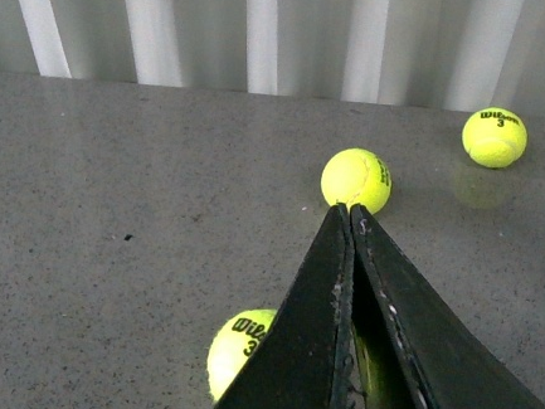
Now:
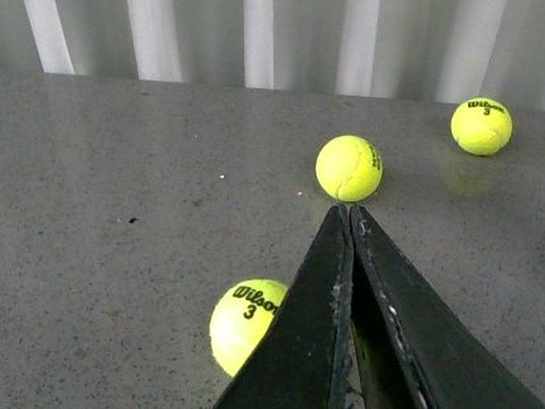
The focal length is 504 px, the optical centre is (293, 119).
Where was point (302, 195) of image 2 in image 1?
[307, 211]
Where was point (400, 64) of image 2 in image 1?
[409, 71]
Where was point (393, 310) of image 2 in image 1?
on the gripper
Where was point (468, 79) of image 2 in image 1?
[480, 87]
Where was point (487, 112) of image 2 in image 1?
[501, 124]
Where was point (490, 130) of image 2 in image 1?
[503, 142]
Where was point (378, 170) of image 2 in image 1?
[386, 186]
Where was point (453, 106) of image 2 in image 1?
[464, 114]
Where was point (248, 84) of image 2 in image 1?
[251, 90]
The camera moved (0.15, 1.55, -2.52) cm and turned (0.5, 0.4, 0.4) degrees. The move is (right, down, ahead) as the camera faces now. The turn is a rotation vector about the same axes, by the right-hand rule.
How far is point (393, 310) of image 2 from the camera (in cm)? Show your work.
Match in image 1: it moves with the camera, so can't triangulate
Estimated depth ≈ 7.0 cm
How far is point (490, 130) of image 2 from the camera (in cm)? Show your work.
Match in image 1: (503, 142)
Lens distortion: small
Without the rotation = (503, 142) rotated by (-0.5, -0.4, -0.4) degrees = (499, 145)
Disparity in y = 145 − 130 = 15 px
Pixels from centre = 145 − 119 = 26 px
Depth = (focal length × move down − pixels from centre × move ahead) ÷ disparity = (504 × 1.55 − 26 × (-2.52)) ÷ 15 = (781.2 − (-65.52)) ÷ 15 = 846.72 ÷ 15 = 56.4 cm
